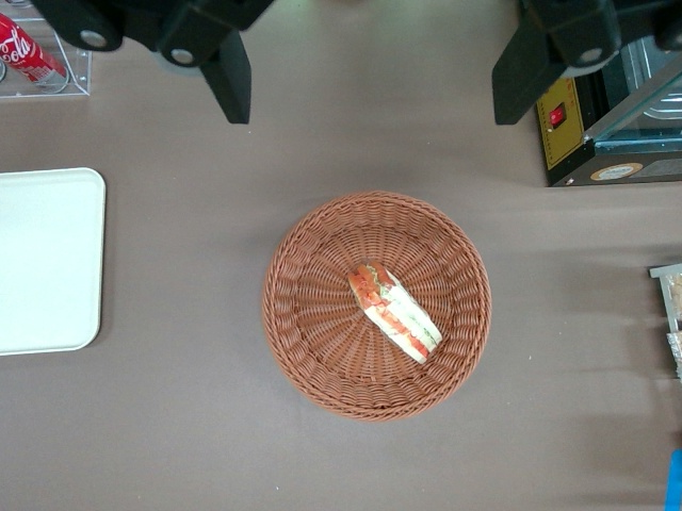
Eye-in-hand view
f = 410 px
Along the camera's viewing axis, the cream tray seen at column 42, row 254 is 0.59 m out.
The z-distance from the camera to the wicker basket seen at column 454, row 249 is 0.56 m.
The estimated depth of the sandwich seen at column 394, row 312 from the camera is 0.47 m.
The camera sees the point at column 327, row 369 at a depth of 0.55 m.
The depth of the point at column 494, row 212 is 0.61 m.
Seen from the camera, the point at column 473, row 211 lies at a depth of 0.61 m.
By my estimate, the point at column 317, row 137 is 0.63 m from the camera.
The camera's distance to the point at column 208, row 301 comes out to 0.58 m.
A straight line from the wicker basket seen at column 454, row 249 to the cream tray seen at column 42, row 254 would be 0.58 m long.
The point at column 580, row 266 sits 0.60 m from the camera.
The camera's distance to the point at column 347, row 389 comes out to 0.53 m.
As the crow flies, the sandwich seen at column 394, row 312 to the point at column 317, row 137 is 0.31 m.
